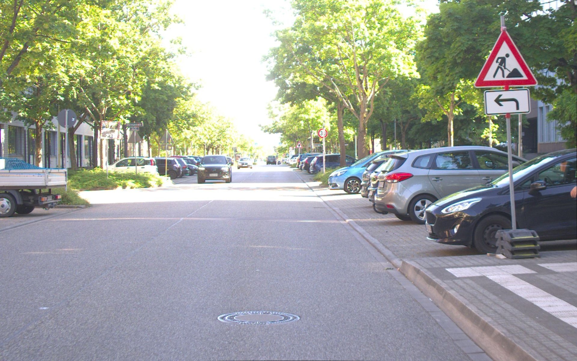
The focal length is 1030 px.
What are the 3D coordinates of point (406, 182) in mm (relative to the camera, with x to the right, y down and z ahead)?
(2512, 119, 21549)

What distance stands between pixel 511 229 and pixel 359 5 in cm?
3285

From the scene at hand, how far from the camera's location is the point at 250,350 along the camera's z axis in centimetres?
820

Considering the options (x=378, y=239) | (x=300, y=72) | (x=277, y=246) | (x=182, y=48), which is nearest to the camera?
(x=277, y=246)

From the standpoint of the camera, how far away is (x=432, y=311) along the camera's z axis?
10.3 meters

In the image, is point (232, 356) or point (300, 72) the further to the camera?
point (300, 72)

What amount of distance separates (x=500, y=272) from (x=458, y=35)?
52.4 ft

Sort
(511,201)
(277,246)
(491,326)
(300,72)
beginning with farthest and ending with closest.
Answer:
(300,72) > (277,246) > (511,201) > (491,326)

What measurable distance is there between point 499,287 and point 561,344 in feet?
10.5

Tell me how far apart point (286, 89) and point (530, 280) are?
52334mm

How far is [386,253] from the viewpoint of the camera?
53.2 ft

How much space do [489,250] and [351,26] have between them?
3787cm

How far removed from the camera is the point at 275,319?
32.1ft

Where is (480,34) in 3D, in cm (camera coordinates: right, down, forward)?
(482, -351, 2553)

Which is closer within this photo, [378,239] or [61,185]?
[378,239]

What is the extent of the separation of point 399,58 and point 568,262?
112ft

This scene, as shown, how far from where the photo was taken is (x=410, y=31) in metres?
47.0

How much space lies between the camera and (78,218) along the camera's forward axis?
83.4 ft

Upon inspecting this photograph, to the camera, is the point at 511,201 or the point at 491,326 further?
the point at 511,201

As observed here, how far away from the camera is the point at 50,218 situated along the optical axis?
25575 millimetres

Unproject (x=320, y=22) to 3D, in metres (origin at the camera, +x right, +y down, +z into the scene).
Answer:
(1.54, -6.90, 46.38)

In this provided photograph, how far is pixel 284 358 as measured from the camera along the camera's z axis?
787 centimetres

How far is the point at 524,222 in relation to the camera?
14668mm
